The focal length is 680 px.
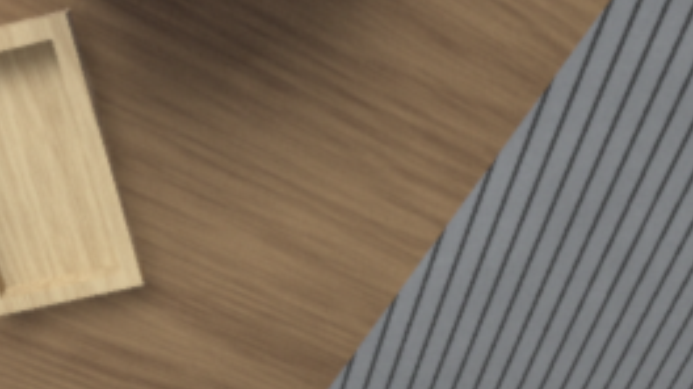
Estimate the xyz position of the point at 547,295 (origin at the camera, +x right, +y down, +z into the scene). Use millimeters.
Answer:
(91, 50, 350)

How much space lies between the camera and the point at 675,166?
340 mm

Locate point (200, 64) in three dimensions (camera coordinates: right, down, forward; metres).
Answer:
(-0.059, -0.051, 0.268)

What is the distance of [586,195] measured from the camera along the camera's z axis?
335mm

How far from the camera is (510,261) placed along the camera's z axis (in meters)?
0.34

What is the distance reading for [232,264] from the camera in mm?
302

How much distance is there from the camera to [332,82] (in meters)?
0.28

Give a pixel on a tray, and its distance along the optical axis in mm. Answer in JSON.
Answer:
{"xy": [22, 161], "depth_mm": 259}

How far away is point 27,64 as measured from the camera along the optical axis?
24.7 centimetres

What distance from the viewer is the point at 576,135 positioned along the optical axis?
322mm

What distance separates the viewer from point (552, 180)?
32.7cm
